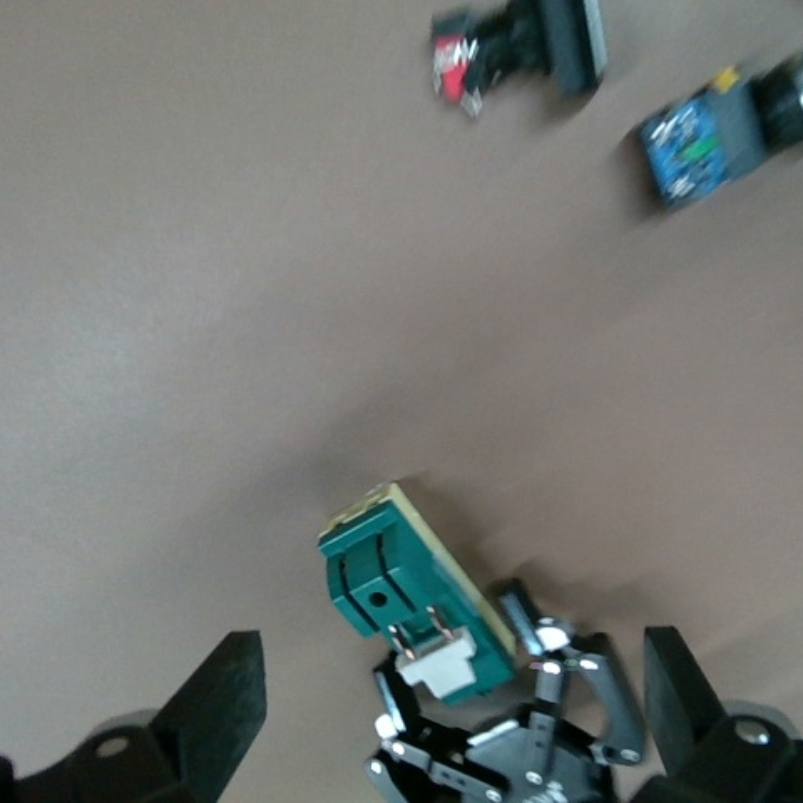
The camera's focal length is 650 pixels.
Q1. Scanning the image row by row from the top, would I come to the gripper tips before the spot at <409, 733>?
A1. Yes.

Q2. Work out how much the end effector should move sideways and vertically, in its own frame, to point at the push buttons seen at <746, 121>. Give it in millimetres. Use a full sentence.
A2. In the tool frame, pointing the fingers straight at the push buttons seen at <746, 121> calls for a shift of 104 millimetres to the right and 155 millimetres up.

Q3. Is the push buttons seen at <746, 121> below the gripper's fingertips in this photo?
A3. No.

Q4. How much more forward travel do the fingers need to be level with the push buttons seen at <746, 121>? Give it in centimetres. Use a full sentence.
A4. In the pointing direction, the distance still to close between the jaws and the push buttons seen at <746, 121> is 9.2 centimetres.

